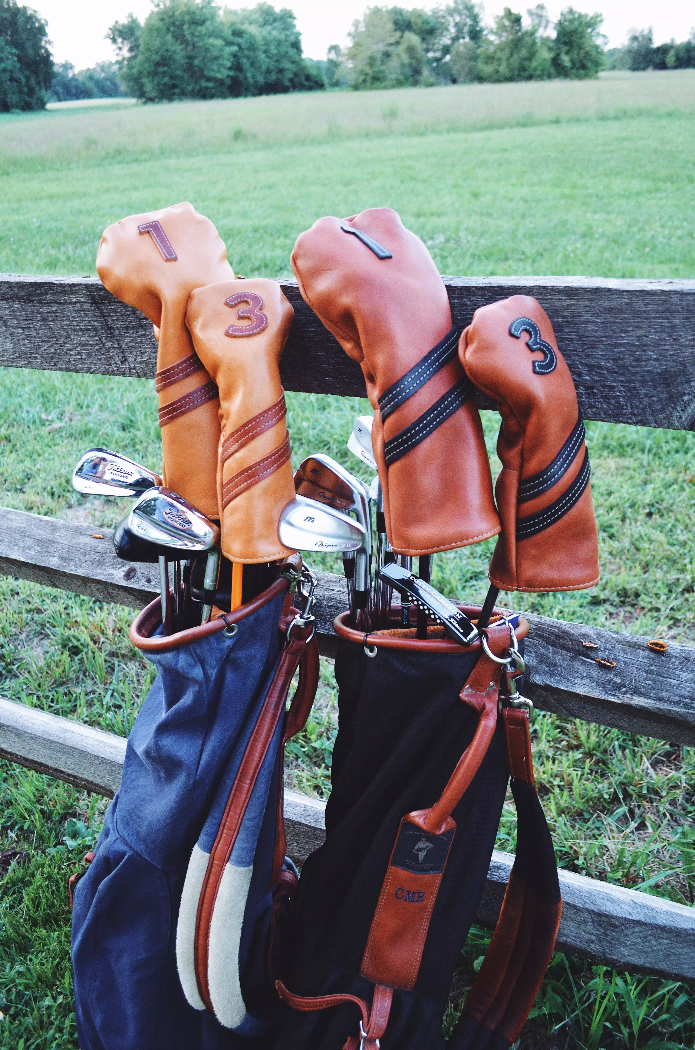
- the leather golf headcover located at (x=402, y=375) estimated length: 0.298m
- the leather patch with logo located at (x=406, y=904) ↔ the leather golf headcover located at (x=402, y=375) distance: 0.514m
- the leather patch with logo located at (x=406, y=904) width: 0.054m
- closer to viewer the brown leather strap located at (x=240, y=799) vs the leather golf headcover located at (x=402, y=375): the leather golf headcover
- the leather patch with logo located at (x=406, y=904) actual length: 0.174m
